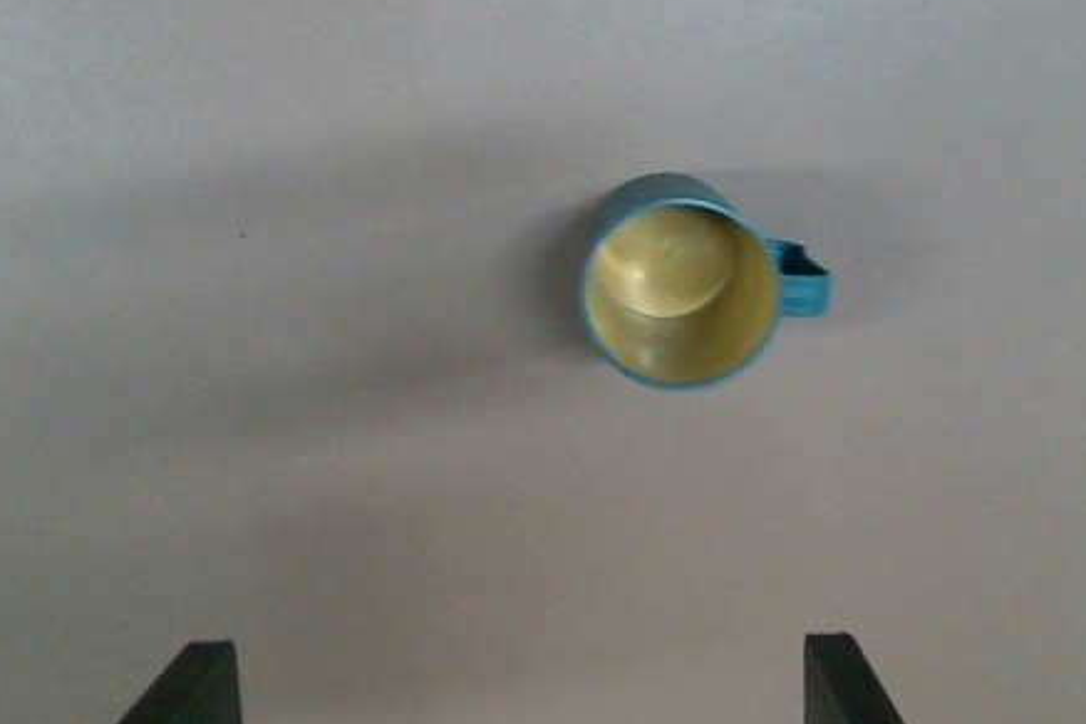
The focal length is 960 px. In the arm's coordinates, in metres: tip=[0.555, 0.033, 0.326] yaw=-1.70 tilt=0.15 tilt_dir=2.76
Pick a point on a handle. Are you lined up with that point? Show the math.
Handle: pixel (802, 278)
Spot straight below the gripper: (584, 270)
Gap right in the image ≈ 0.094 m
Gap up in the image ≈ 0.004 m
Image right, in the arm's axes = (cos(yaw), sin(yaw)) = (cos(-1.70), sin(-1.70)) = (-0.129, -0.992)
Image up, in the arm's axes = (-sin(yaw), cos(yaw)) = (0.992, -0.129)
Move = gap right · image right + gap up · image up = 0.094 · (-0.129, -0.992) + 0.004 · (0.992, -0.129) = (-0.008, -0.094) m
Target = tip + move = (0.555, 0.033) + (-0.008, -0.094) = (0.547, -0.061) m
Length of the move = √((-0.008)² + (-0.094)²) = 0.094 m
Lined up (within 0.02 m)? 0.094 ≥ 0.02, so no
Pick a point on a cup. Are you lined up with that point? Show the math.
Cup: pixel (688, 291)
Spot straight below the gripper: (584, 270)
Gap right in the image ≈ 0.051 m
Gap up in the image ≈ -0.022 m
Image right, in the arm's axes = (cos(yaw), sin(yaw)) = (cos(-1.70), sin(-1.70)) = (-0.129, -0.992)
Image up, in the arm's axes = (-sin(yaw), cos(yaw)) = (0.992, -0.129)
Move = gap right · image right + gap up · image up = 0.051 · (-0.129, -0.992) + (-0.022) · (0.992, -0.129) = (-0.028, -0.048) m
Target = tip + move = (0.555, 0.033) + (-0.028, -0.048) = (0.527, -0.015) m
Length of the move = √((-0.028)² + (-0.048)²) = 0.056 m
Lined up (within 0.02 m)? 0.056 ≥ 0.02, so no
